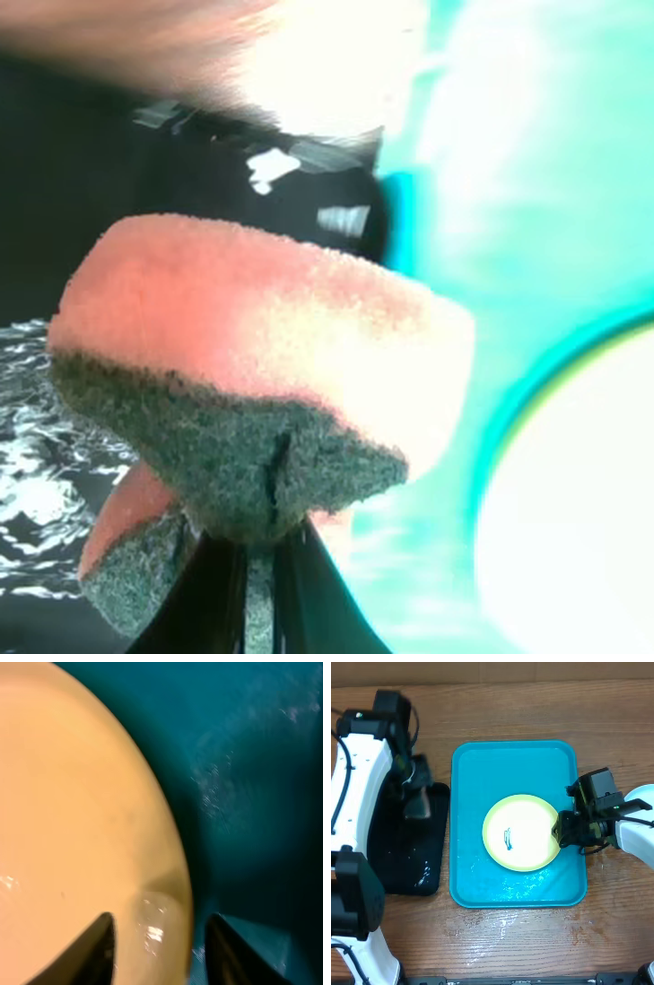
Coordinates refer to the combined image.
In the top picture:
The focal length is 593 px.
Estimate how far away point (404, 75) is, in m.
0.195
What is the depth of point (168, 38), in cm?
18.7
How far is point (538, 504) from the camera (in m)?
0.262
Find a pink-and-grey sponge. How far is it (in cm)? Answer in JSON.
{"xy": [256, 366], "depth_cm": 7.2}
